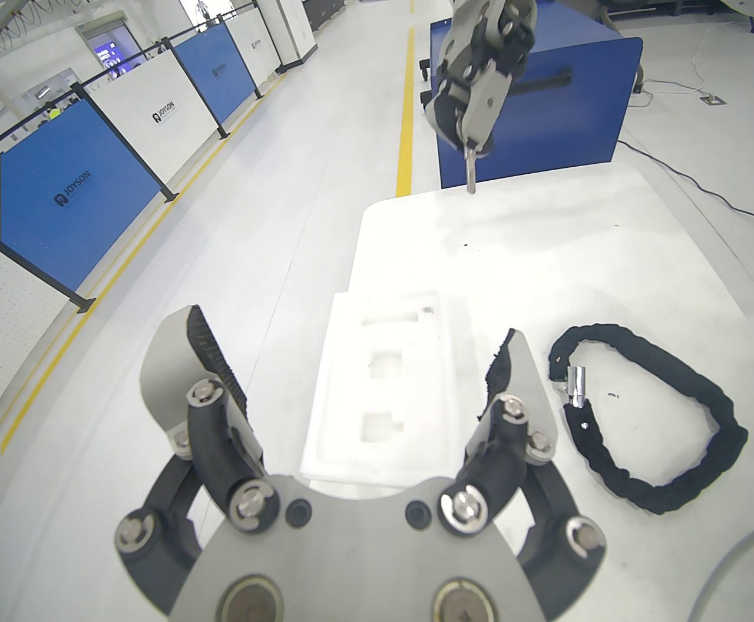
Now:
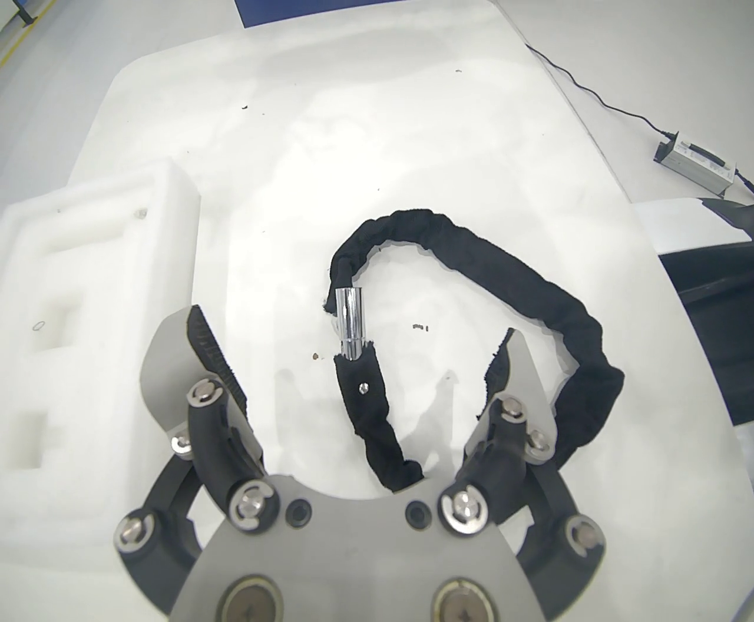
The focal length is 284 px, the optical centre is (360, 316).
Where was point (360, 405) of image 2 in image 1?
[583, 435]
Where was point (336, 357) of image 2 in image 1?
[565, 405]
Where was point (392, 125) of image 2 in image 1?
[573, 263]
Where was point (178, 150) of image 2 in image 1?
[424, 268]
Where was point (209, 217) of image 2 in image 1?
[455, 313]
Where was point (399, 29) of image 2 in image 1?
[565, 192]
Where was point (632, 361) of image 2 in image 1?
out of view
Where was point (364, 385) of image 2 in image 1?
[585, 424]
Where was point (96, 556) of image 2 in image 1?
hidden
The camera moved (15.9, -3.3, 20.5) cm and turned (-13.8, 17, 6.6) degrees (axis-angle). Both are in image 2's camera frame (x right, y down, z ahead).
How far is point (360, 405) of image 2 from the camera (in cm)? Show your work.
Match in image 1: (583, 435)
Lens distortion: too large to triangulate
Depth: about 18.4 cm
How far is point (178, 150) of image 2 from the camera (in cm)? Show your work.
Match in image 1: (424, 268)
Lens distortion: too large to triangulate
Depth: about 32.0 cm
